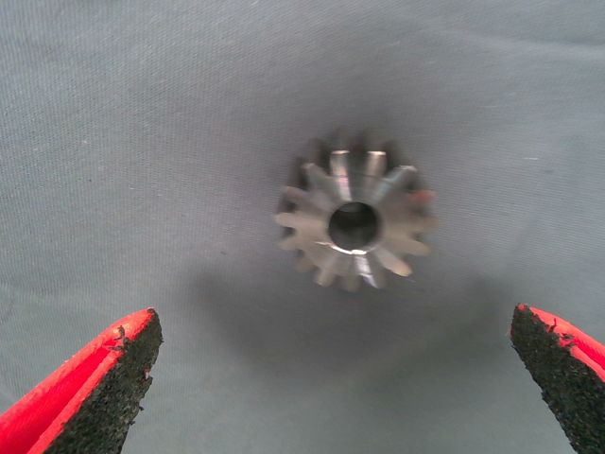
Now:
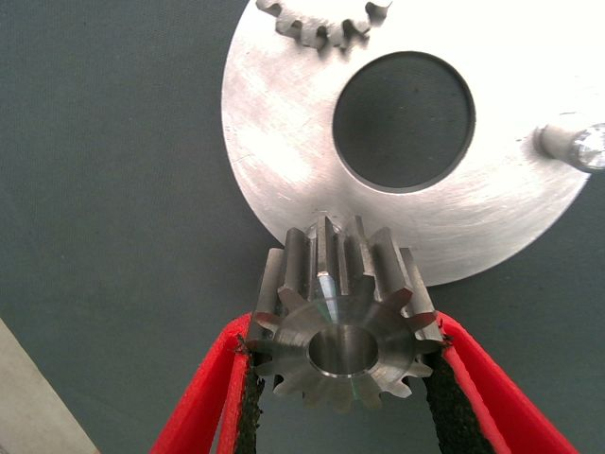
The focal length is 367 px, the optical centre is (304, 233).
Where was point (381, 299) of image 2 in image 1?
moved
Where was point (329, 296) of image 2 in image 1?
moved
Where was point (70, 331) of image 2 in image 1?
out of view
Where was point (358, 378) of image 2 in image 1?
moved
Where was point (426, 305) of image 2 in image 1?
on the gripper
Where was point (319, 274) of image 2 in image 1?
moved
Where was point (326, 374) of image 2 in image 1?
moved
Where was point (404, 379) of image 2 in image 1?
on the gripper
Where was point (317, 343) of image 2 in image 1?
on the gripper
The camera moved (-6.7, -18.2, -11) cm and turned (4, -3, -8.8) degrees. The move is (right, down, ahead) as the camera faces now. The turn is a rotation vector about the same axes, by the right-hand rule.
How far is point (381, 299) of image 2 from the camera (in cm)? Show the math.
Same point in image 1: it moved, so can't triangulate
Depth ≈ 7.5 cm
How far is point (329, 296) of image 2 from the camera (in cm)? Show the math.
Same point in image 1: it moved, so can't triangulate
Depth ≈ 7.5 cm
